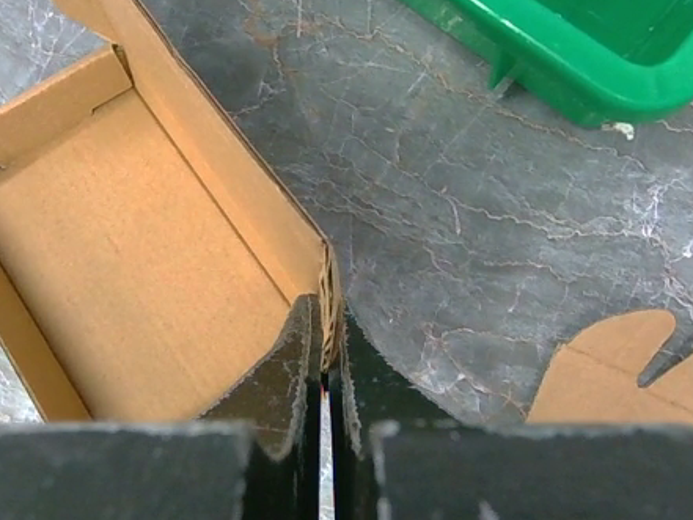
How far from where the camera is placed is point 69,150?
22.5 cm

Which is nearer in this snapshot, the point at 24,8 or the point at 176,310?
the point at 176,310

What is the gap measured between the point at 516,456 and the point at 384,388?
0.190ft

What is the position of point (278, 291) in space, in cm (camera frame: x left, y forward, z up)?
(2.3, 21.2, -1.1)

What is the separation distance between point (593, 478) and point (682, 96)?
5.71 inches

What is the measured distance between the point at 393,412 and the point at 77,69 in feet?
0.600

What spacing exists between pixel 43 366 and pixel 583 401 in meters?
0.177

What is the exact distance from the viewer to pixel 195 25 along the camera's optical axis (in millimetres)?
237

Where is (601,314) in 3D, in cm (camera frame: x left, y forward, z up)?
(-8.4, 20.5, -1.8)

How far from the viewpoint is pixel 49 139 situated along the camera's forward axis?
0.225 m

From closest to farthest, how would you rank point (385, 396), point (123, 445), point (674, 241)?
point (123, 445)
point (385, 396)
point (674, 241)

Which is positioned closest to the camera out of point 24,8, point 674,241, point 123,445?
point 123,445

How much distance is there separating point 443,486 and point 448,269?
0.600ft

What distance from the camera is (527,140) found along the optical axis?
0.704ft

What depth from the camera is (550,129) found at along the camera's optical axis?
214 mm

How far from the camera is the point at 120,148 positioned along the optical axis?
8.84 inches

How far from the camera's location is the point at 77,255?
0.219m

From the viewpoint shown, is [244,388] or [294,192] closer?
[244,388]

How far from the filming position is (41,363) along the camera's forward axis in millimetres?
204

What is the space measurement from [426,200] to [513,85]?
0.052 meters

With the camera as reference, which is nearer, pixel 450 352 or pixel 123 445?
pixel 123 445

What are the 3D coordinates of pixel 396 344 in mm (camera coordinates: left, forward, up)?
(-17, 212, -29)

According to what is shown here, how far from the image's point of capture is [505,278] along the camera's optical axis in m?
0.210
